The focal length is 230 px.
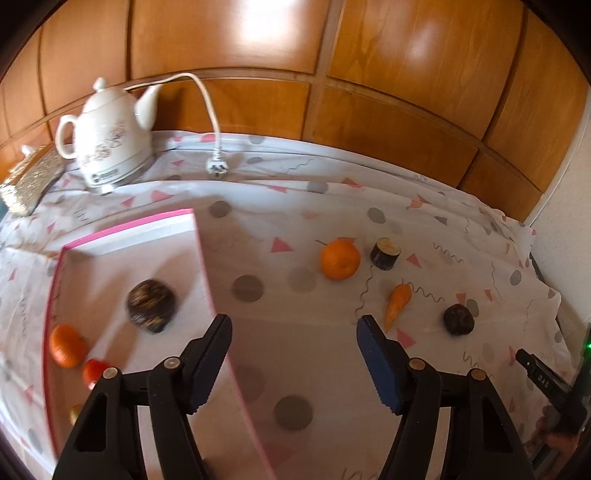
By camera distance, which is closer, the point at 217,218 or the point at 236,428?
the point at 236,428

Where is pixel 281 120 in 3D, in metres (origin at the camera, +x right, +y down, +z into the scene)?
(-0.023, -0.249, 0.362)

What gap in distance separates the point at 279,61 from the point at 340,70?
103 millimetres

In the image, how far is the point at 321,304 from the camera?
0.216 meters

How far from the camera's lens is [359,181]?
1.198 feet

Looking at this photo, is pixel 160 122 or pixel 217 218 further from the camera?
pixel 160 122

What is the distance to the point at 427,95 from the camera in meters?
0.283

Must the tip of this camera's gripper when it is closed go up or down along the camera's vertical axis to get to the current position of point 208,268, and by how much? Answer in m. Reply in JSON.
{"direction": "up", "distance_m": 0.023}

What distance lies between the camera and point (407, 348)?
19.6 centimetres

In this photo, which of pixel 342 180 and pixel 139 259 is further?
pixel 342 180

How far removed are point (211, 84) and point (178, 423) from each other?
451mm

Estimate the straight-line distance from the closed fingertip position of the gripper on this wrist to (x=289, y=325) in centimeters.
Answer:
6.9

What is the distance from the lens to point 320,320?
8.03 inches

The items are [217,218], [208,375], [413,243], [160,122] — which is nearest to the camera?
[208,375]

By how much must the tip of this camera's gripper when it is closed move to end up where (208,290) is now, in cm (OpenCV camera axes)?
(-6.7, -0.9, 3.9)

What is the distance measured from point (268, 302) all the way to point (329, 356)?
0.074 m

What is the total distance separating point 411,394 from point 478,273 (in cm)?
36.2

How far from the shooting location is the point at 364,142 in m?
0.382

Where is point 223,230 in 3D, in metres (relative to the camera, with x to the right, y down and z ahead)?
(-0.080, -0.031, 0.250)

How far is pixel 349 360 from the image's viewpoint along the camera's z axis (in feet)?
0.598

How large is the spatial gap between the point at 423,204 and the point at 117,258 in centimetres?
43.4

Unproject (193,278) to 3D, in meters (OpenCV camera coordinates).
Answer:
(-0.096, 0.021, 0.203)

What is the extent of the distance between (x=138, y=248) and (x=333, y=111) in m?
0.375

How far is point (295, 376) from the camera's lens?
0.167m

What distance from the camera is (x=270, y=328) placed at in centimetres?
19.0

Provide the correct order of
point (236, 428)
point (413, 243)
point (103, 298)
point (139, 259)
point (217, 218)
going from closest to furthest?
point (236, 428) → point (103, 298) → point (139, 259) → point (217, 218) → point (413, 243)

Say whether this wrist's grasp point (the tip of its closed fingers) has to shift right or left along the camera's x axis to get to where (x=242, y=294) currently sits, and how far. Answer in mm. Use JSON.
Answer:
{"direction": "left", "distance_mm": 48}
